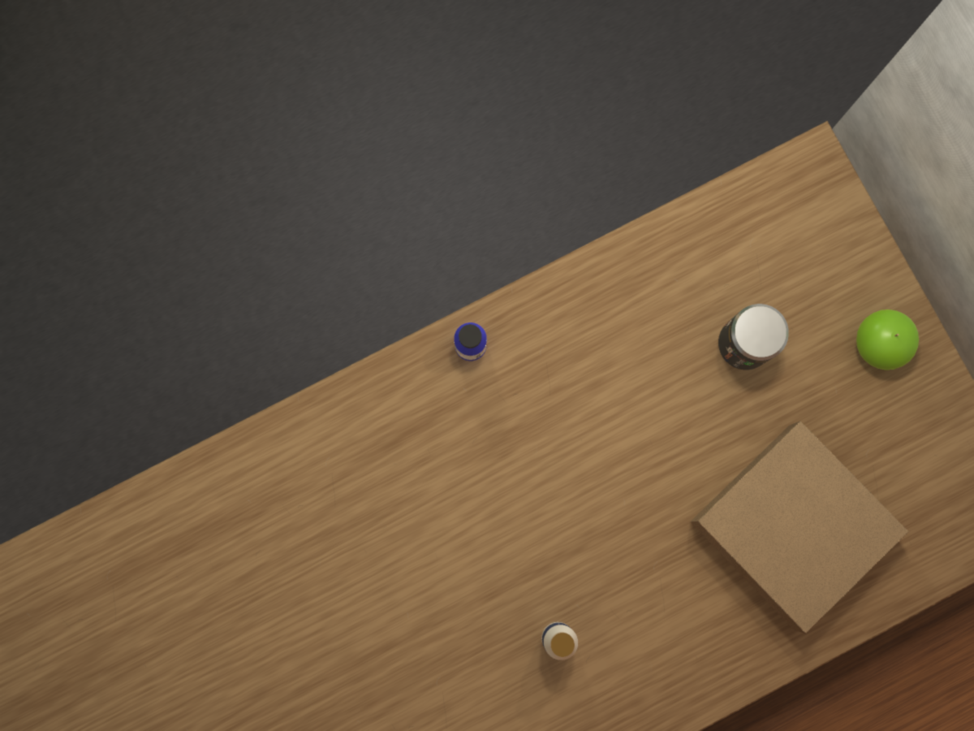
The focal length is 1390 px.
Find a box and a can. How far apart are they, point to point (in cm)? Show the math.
Box: pixel (799, 527), depth ≈ 180.4 cm
Can: pixel (753, 337), depth ≈ 179.2 cm
Difference in the image plane ≈ 25.3 cm
Depth difference = 180.4 - 179.2 = 1.2 cm
Total distance = √(difference in the image plane² + depth difference²) = √(25.3² + 1.2²) = 25.3 cm
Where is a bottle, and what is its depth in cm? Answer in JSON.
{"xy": [470, 341], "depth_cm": 180.9}
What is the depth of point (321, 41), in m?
2.781
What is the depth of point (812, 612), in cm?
179.1
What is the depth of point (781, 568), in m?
1.798
